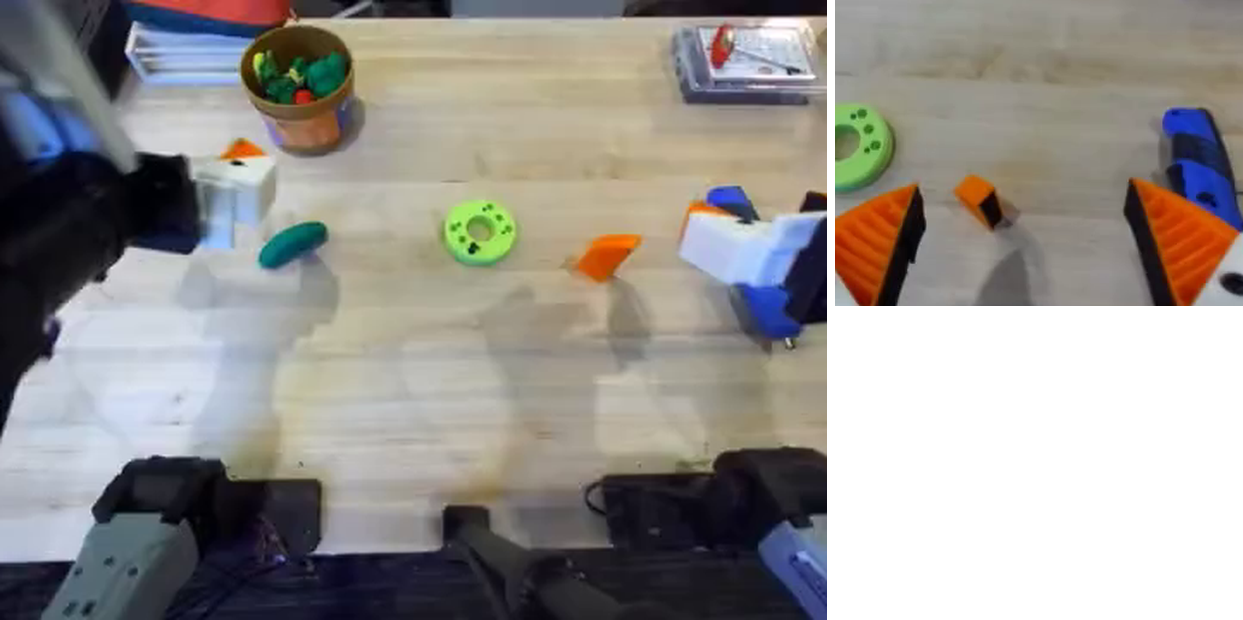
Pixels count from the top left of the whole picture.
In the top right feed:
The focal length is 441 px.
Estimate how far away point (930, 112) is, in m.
0.443
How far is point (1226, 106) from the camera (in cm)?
43.1
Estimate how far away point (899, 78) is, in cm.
45.9
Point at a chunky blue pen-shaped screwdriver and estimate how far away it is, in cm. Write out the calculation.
Pixel: (1200, 163)
Opposite edges: (1166, 181), (1230, 163)
Size in the image = √((1230 − 1166)² + (181 − 163)²) = 66 px
Real size ≈ 5.4 cm
Depth = focal length × real size ÷ size in the image = 441 × 5.4 ÷ 66 = 36.1 cm
